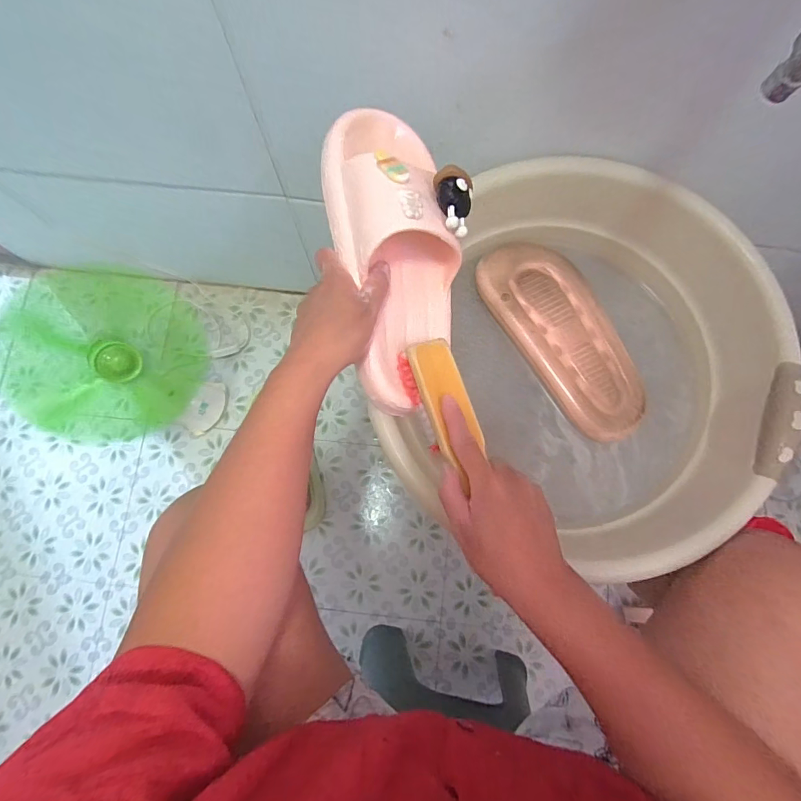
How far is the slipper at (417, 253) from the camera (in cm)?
35.3
